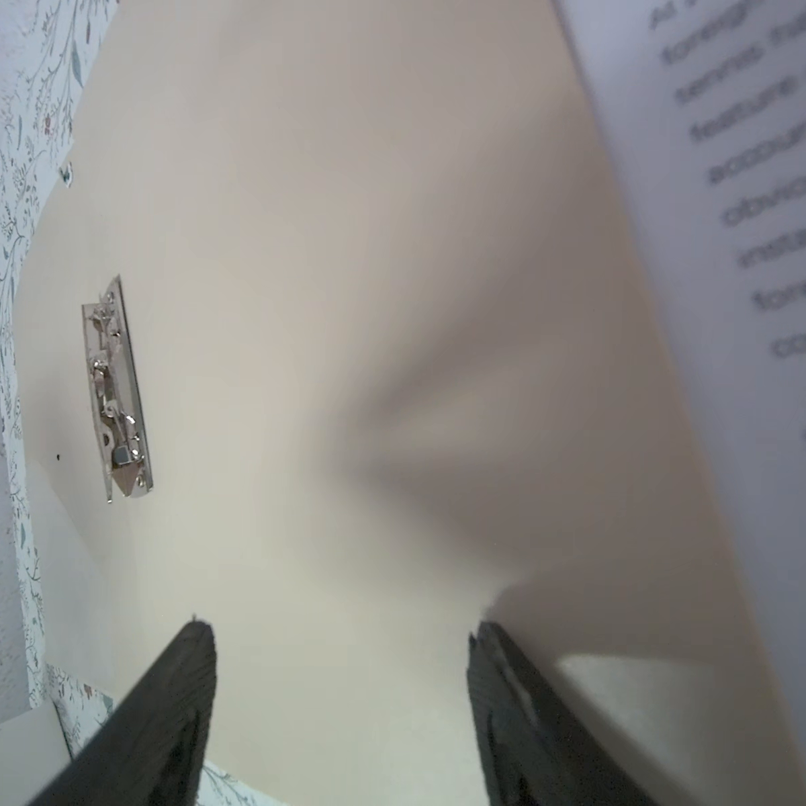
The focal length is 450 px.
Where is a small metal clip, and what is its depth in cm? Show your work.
Location: (112, 373)
Endpoints: (100, 301), (130, 495)
Apparent size = sqrt((130 - 100)**2 + (495 - 301)**2) = 196 px
Physical size ~ 9.8 cm
Distance = focal length * physical size / apparent size = 450 * 9.8 / 196 = 22.5 cm
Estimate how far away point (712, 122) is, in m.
0.067
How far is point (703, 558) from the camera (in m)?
0.070
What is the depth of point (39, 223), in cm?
34.4
